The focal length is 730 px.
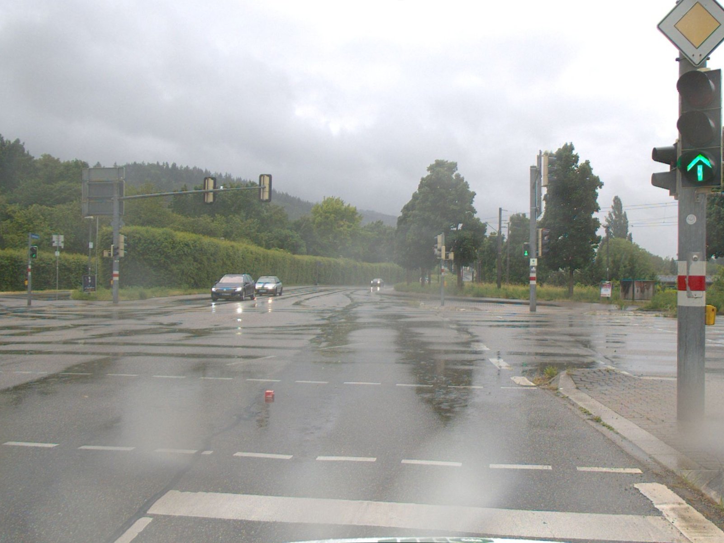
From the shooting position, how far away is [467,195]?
171 feet

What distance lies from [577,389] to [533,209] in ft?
74.5

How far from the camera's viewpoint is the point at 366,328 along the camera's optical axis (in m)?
20.1

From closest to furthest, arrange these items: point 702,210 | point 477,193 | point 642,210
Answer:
point 642,210
point 702,210
point 477,193

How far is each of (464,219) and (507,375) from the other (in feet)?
139

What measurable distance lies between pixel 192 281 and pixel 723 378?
45.9m

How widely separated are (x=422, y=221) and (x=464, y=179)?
4292 mm

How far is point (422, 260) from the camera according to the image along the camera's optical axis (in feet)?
208

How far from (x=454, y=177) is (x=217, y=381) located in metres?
44.4

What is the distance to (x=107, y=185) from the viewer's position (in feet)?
129

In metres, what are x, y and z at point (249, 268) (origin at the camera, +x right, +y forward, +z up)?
(-10.77, 70.84, 0.32)

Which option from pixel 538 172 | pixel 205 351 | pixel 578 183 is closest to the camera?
pixel 205 351

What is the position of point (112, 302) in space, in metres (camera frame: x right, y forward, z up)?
(-13.22, 39.47, -1.56)

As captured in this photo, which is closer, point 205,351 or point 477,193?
point 205,351

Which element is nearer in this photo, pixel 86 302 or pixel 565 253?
pixel 86 302

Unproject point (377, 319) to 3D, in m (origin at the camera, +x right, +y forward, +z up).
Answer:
(0.51, 23.69, -1.49)

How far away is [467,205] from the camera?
172 feet

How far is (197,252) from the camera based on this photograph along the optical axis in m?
53.9

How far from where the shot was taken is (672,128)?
24.9 ft

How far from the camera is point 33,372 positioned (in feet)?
36.6

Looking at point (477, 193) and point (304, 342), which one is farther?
point (477, 193)

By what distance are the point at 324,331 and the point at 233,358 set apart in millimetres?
6355

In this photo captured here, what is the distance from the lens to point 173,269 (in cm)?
5049
